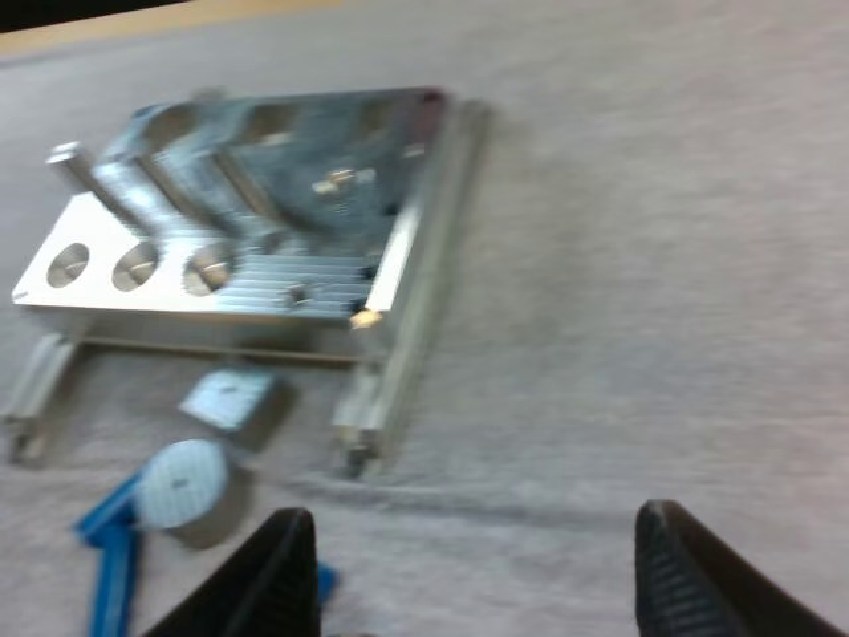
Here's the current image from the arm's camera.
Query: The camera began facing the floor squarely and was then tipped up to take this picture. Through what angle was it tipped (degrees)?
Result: 41
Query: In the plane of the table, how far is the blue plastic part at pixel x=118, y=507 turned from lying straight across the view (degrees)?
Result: 41
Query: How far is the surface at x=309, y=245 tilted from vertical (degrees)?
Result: 90
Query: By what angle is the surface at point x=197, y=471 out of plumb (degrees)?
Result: 90
